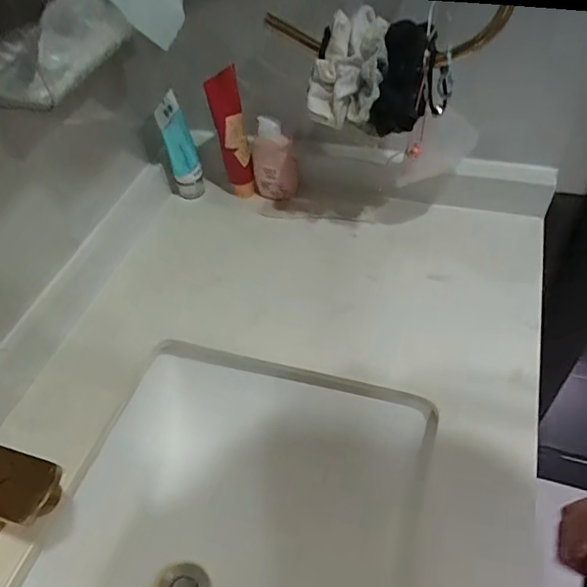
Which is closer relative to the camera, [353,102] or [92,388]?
[353,102]

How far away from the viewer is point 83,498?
54.0 centimetres

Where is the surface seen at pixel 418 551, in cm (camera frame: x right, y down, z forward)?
(11.9, 24.5, 47.3)

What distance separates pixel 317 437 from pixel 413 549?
0.451 ft

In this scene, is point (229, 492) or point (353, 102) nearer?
point (353, 102)

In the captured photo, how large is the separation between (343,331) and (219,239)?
0.20m

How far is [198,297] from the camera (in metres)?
0.57

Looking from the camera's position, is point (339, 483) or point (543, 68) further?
point (339, 483)

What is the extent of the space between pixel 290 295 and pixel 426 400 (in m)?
0.19

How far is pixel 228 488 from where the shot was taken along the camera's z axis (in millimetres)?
544

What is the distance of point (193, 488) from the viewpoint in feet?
1.80

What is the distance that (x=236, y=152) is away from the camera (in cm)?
61.7

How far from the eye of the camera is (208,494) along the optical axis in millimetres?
546

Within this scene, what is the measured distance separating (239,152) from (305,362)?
28.2 centimetres

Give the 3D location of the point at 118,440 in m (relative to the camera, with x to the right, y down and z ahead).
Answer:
(-0.198, 0.166, 0.564)

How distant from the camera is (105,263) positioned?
0.56m

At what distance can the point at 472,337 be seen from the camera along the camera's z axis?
51.5 cm

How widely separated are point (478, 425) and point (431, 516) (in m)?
0.10

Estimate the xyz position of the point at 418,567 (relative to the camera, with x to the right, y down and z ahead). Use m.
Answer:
(0.118, 0.258, 0.470)

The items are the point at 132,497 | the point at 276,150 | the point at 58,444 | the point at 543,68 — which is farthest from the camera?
the point at 276,150

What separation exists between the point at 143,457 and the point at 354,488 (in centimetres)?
23.8

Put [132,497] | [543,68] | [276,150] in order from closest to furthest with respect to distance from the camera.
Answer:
[543,68]
[132,497]
[276,150]

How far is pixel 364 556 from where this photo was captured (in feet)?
1.61
